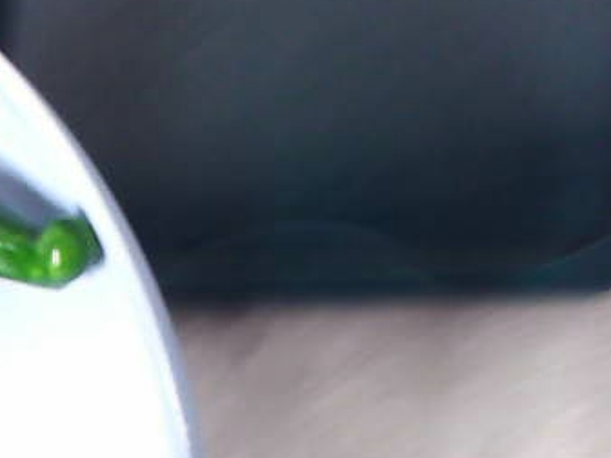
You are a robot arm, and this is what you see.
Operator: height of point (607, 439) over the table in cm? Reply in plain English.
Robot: Relative to the table, the height of point (607, 439) is 0.0 cm.
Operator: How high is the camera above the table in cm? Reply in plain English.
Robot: The camera is 22.6 cm above the table.
